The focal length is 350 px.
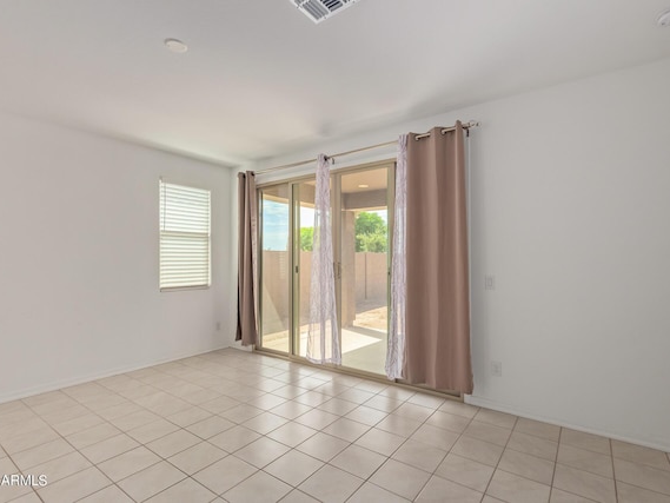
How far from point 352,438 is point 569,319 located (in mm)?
1892

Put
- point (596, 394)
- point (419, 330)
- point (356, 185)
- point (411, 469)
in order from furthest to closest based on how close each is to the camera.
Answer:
point (356, 185)
point (419, 330)
point (596, 394)
point (411, 469)

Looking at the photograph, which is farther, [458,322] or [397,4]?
[458,322]

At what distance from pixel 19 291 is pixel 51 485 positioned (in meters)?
2.11

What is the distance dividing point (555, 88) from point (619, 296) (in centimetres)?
167

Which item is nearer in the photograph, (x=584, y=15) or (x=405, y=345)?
(x=584, y=15)

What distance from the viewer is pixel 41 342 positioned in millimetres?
3519

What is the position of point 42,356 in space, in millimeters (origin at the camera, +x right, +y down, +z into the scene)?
(-2865, 1030, 3525)

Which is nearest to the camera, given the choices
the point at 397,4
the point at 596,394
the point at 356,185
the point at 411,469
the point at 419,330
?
the point at 397,4

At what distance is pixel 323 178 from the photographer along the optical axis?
403 cm

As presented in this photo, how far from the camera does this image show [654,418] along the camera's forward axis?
2.40 metres

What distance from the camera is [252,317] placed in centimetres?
484

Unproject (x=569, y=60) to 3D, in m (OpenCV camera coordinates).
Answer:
(1.62, -1.31, 2.41)

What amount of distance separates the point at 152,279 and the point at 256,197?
1664mm

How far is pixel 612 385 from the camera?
254 centimetres

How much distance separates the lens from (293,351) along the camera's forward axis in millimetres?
4545

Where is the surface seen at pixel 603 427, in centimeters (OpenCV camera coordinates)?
(198, 129, 256)

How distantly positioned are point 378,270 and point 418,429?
1.61 metres

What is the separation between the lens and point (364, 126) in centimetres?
366

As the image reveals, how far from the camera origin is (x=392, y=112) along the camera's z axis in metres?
3.31

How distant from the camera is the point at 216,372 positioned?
4077mm

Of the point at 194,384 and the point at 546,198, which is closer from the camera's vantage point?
the point at 546,198

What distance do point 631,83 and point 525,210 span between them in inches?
43.3
